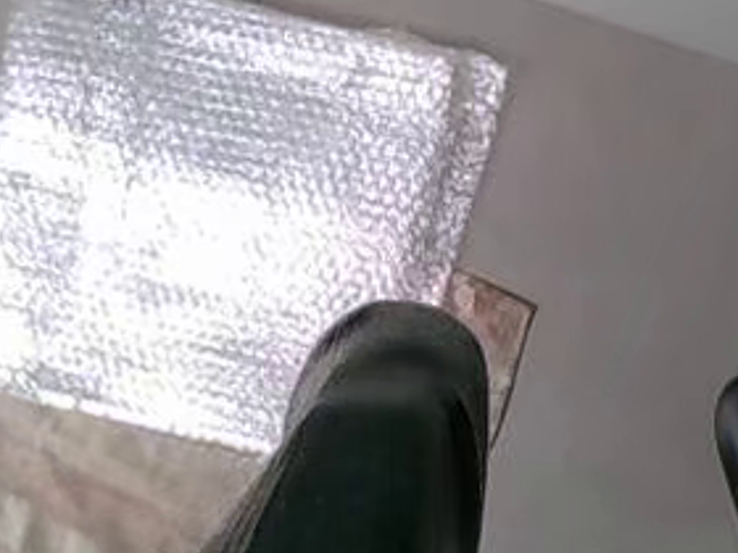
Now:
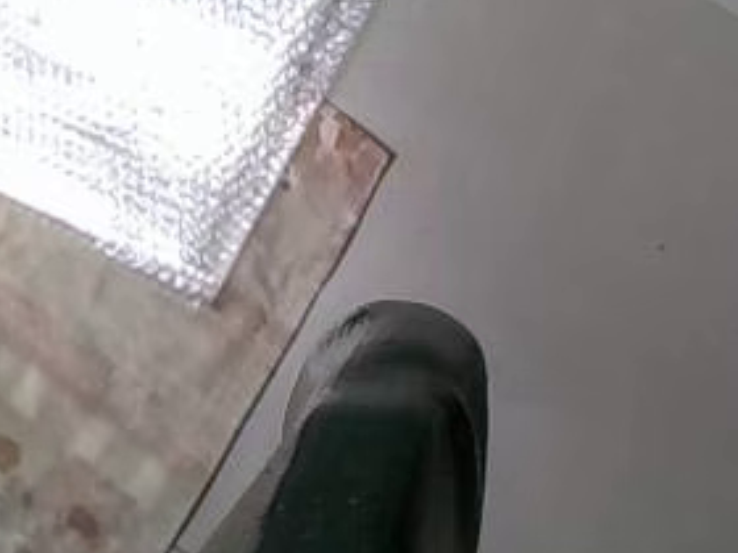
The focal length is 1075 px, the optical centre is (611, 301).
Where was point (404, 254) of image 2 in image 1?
[564, 404]
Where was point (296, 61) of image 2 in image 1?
[420, 237]
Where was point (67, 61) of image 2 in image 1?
[190, 286]
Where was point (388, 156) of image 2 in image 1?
[530, 309]
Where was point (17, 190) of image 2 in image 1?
[163, 422]
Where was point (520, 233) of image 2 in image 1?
[677, 359]
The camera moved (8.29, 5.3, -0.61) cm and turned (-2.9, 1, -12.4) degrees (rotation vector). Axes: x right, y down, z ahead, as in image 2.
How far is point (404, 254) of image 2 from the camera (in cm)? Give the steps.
In image 1: (564, 404)
Lens distortion: small
Without the rotation = (564, 404) rotated by (2.9, -1, 12.4) degrees = (530, 335)
Shift in x = 530 - 404 = 126 px
Pixels from centre = 530 - 611 = -81 px
Depth = (focal length × move right - pixels from centre × move ahead) / shift = (1075 × 8.29 - (-81) × (-0.61)) / 126 = (8911.75 - 49.41) / 126 = 8862.34 / 126 = 70.3 cm
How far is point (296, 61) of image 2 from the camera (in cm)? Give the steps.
In image 1: (420, 237)
Lens distortion: small
Without the rotation = (420, 237) rotated by (2.9, -1, 12.4) degrees = (424, 140)
Shift in x = 424 - 296 = 128 px
Pixels from centre = 424 - 611 = -187 px
Depth = (focal length × move right - pixels from centre × move ahead) / shift = (1075 × 8.29 - (-187) × (-0.61)) / 128 = (8911.75 - 114.07) / 128 = 8797.68 / 128 = 68.7 cm
